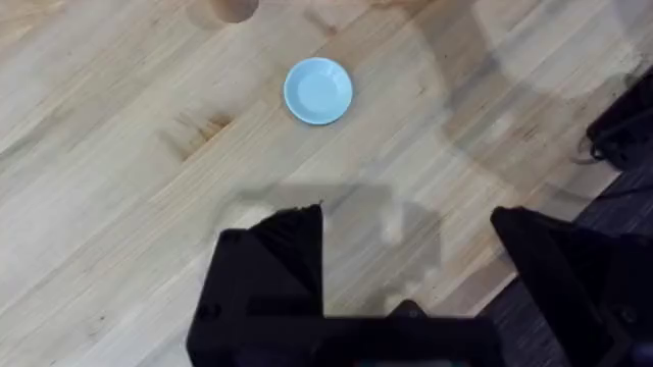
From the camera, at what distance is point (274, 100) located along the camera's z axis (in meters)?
0.43

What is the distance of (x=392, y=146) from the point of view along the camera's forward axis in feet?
1.45

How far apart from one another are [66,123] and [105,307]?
0.21 metres

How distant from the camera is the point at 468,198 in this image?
444 mm

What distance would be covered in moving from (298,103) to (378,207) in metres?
0.15

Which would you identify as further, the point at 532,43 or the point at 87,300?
the point at 532,43

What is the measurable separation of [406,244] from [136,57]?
0.38 metres

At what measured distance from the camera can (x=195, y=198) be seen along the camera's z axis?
1.382 feet

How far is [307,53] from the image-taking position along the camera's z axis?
442mm

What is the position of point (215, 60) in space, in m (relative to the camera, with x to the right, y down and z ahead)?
(-0.126, -0.148, 0.434)

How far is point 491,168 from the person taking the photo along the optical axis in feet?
1.47

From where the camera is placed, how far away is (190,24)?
434 millimetres

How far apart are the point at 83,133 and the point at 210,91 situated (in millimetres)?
149

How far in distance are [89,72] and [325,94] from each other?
27.1 centimetres

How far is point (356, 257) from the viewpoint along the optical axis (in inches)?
16.94

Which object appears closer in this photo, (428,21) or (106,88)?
(106,88)

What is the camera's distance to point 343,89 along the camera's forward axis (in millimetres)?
433

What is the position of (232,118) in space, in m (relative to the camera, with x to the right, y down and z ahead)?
(-0.106, -0.079, 0.430)

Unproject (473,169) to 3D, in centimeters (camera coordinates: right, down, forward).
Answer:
(18.1, -2.1, 44.7)

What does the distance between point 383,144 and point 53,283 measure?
399 mm

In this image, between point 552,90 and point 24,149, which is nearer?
point 24,149
